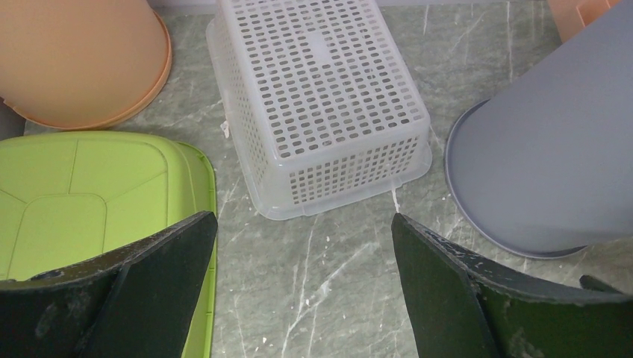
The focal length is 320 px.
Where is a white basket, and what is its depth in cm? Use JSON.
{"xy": [328, 115], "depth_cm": 36.6}
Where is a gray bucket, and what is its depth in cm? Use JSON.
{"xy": [539, 158], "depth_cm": 32.2}
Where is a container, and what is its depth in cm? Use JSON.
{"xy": [99, 186], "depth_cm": 34.8}
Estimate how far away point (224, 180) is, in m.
0.44
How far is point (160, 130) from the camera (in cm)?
45.7
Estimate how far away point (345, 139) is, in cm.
35.8
